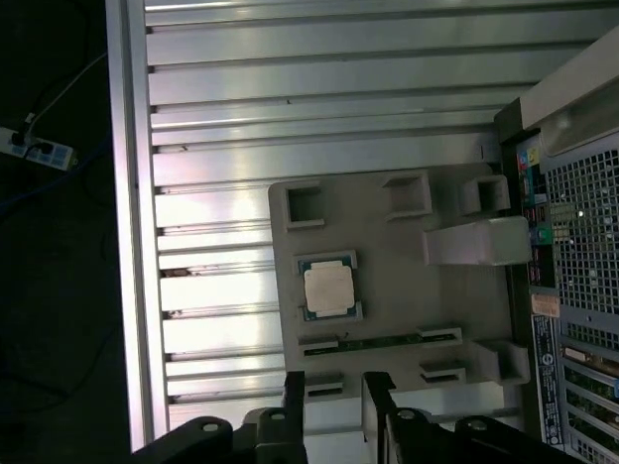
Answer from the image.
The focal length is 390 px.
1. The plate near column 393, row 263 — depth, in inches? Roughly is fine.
About 15 inches.
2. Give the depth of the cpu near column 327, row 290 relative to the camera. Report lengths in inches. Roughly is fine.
Somewhere near 14 inches.
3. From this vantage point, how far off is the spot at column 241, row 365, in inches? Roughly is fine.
It's about 15 inches away.
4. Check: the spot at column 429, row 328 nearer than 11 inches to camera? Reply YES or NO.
NO.
